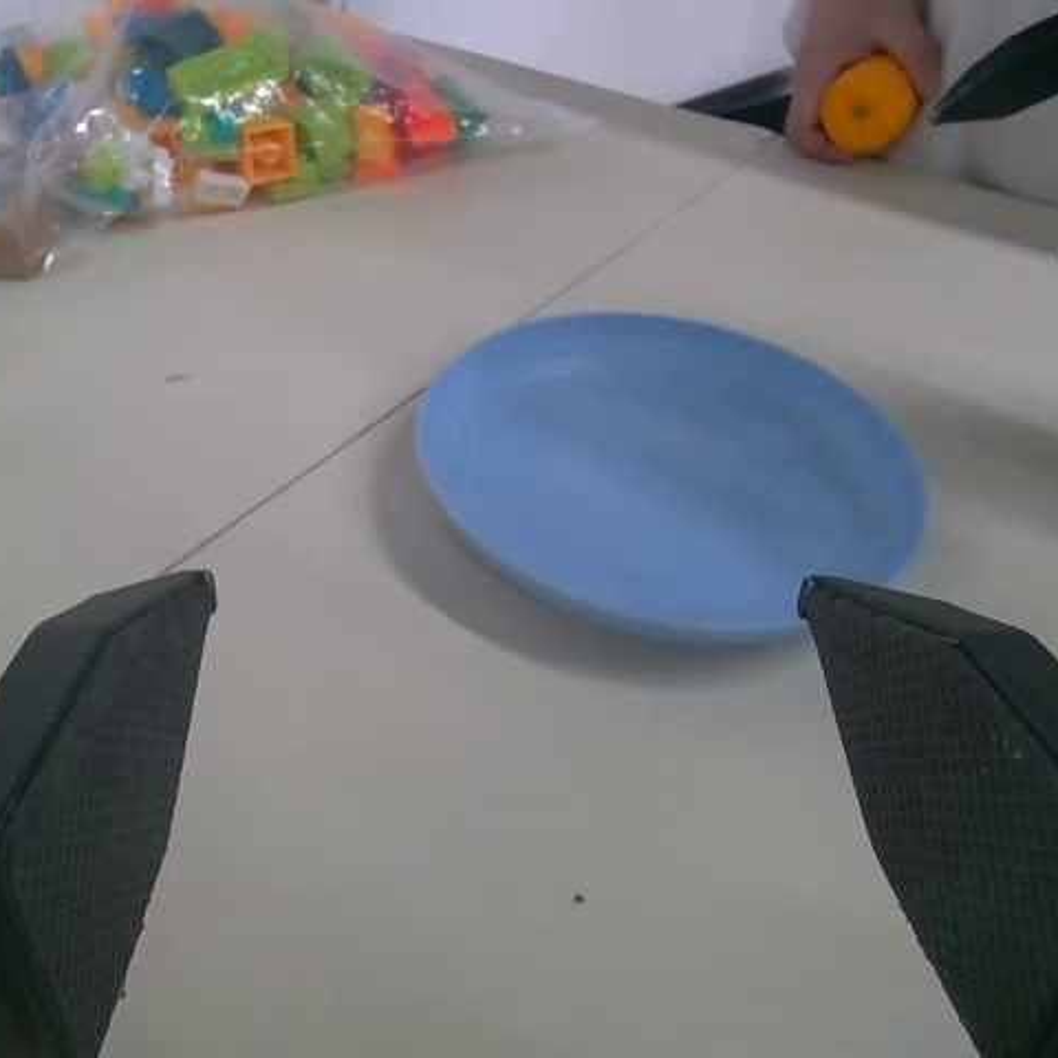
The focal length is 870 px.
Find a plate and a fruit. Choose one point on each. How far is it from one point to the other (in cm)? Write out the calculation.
Plate: at (657, 472), depth ~ 33.6 cm
Fruit: at (873, 100), depth ~ 58.0 cm
Difference across the image ~ 34.4 cm
Depth difference = 58.0 - 33.6 = 24.4 cm
Distance = sqrt(difference across the image**2 + depth difference**2) = sqrt(34.4**2 + 24.4**2) = 42.2 cm
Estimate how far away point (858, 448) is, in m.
0.34
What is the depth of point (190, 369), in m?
0.39
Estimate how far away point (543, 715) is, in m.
0.25
